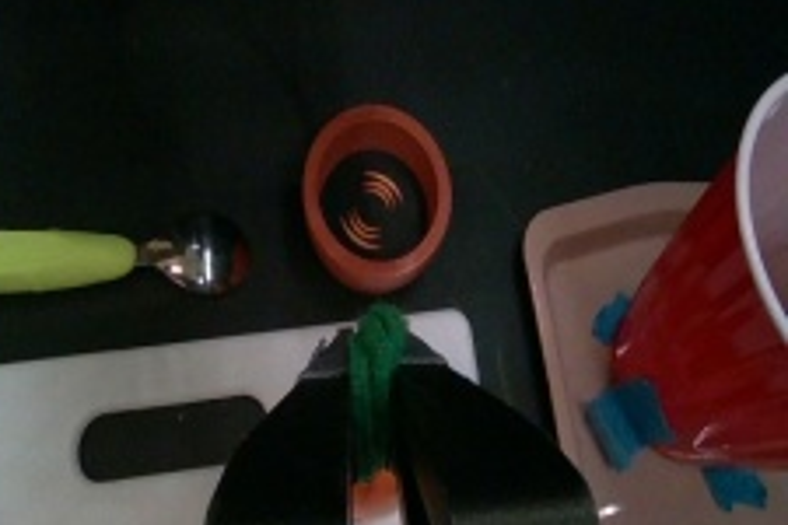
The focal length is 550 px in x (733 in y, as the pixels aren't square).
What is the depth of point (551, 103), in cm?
30.4
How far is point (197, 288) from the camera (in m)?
0.256
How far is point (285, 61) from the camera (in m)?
0.301
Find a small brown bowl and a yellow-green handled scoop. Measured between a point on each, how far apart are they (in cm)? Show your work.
Small brown bowl: at (376, 183), depth ≈ 26.9 cm
Yellow-green handled scoop: at (208, 253), depth ≈ 26.0 cm
Difference in the image plane ≈ 8.4 cm
Depth difference = 26.9 - 26.0 = 0.9 cm
Straight-line distance = sqrt(difference in the image plane^2 + depth difference^2) = sqrt(8.4^2 + 0.9^2) = 8.4 cm
